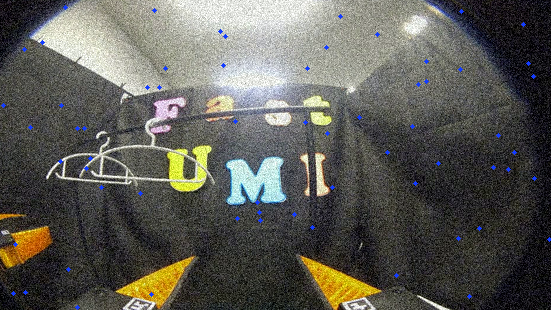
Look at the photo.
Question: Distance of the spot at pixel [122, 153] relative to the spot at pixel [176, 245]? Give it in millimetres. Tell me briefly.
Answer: Somewhere around 824 mm.

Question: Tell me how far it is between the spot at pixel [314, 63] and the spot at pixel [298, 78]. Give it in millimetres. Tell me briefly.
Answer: Estimated: 442 mm.

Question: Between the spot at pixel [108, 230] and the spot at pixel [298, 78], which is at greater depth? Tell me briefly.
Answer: The spot at pixel [298, 78] is deeper.

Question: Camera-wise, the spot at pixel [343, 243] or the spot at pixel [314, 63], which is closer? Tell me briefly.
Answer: It looks like the spot at pixel [343, 243] is nearer.

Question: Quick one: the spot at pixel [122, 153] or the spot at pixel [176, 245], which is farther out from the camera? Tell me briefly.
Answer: That would be the spot at pixel [122, 153].

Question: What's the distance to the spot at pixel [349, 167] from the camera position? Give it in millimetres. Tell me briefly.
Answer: It's roughly 1031 mm from the lens.

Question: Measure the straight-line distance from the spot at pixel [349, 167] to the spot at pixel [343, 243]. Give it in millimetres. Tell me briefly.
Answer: Estimated: 493 mm.

